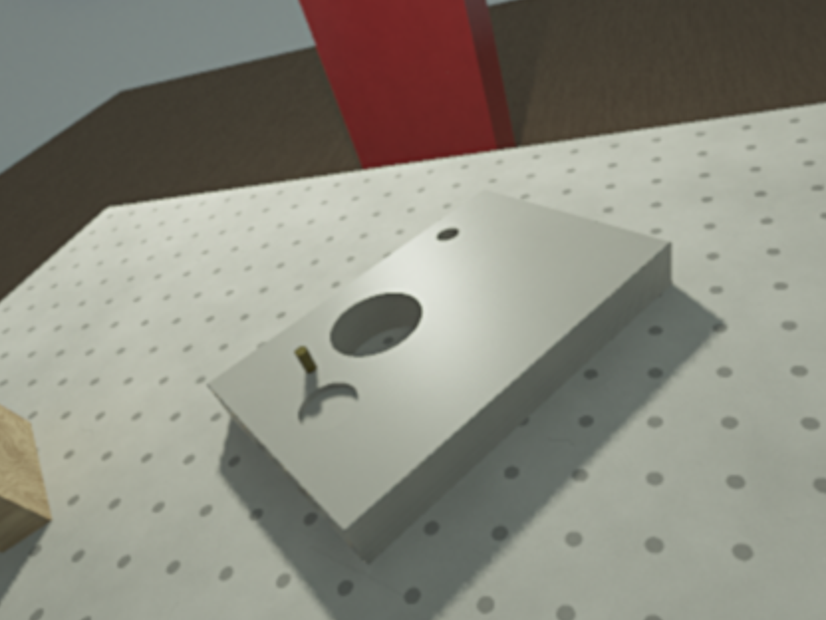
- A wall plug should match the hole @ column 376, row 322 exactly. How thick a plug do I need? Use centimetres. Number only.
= 5
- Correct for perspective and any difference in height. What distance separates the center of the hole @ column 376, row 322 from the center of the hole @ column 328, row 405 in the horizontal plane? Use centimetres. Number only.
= 6
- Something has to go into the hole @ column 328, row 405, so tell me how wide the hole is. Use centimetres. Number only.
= 3
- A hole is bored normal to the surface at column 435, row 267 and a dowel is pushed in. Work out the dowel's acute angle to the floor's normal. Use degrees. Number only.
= 0
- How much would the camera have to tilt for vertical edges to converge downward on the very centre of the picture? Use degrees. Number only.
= 55
